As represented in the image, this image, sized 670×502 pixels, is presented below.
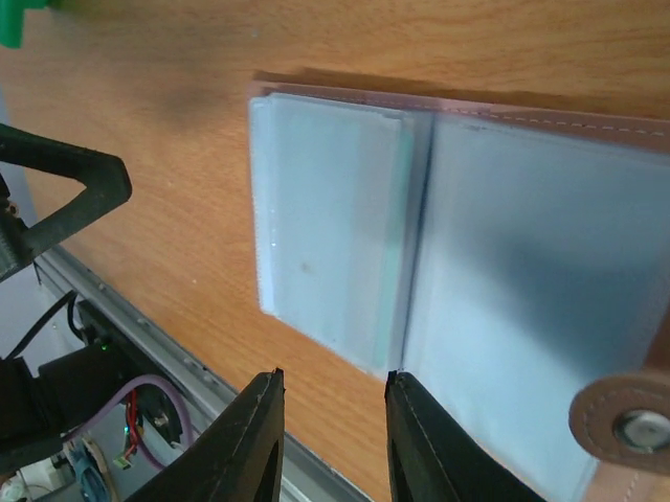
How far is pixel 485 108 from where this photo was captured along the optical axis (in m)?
0.106

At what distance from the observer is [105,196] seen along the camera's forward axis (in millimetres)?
147

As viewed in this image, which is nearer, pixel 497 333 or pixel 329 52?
pixel 497 333

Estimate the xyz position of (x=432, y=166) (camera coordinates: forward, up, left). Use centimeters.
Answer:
(11.3, 2.2, -2.8)

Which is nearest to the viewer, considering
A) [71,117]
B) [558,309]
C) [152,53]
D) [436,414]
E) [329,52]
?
[436,414]

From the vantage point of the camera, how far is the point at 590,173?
0.084 metres

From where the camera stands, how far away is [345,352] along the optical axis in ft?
0.518

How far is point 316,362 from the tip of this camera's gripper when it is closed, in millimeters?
99

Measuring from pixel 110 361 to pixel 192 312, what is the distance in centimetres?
15.6

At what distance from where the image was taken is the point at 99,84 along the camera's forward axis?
268mm

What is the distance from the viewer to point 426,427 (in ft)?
0.214

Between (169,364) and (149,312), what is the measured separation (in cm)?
4.6

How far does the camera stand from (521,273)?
0.327 ft

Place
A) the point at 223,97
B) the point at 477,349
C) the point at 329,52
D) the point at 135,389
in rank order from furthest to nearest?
the point at 135,389
the point at 223,97
the point at 329,52
the point at 477,349

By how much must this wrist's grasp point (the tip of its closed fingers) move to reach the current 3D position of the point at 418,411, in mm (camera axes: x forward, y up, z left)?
(-25, 6, -14)

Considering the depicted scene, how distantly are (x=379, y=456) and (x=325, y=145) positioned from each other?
136 mm

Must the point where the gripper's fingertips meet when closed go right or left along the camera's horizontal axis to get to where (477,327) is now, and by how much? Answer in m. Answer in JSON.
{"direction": "right", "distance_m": 0.040}

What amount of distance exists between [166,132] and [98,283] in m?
0.257

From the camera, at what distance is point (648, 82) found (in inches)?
3.29

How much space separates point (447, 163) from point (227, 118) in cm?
11.3

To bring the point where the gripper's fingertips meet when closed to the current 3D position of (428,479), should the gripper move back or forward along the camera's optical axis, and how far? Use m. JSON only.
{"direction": "back", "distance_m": 0.037}

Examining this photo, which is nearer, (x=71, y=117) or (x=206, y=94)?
(x=206, y=94)

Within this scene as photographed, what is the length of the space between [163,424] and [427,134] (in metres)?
0.336

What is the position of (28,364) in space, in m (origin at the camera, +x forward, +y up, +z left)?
(0.624, -0.179, 0.465)

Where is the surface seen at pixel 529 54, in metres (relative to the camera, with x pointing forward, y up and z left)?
(0.097, 0.046, -0.047)

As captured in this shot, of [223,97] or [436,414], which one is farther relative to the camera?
[223,97]

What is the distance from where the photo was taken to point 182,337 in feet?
0.971
